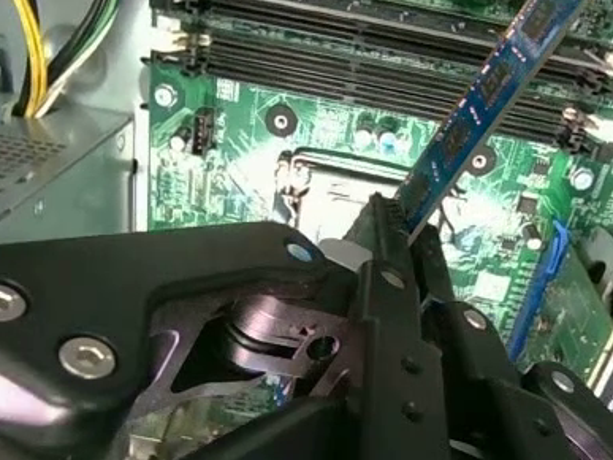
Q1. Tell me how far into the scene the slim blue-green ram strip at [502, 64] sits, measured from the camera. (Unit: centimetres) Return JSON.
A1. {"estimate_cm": 15.2}

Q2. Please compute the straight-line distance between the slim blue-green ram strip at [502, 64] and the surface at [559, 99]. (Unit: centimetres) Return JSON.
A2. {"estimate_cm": 7.6}

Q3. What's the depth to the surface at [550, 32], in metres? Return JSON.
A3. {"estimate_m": 0.140}

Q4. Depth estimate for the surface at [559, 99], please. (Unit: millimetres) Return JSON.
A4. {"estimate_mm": 216}

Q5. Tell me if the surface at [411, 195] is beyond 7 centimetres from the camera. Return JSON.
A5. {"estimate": true}

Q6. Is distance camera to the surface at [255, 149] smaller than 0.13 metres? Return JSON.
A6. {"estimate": false}

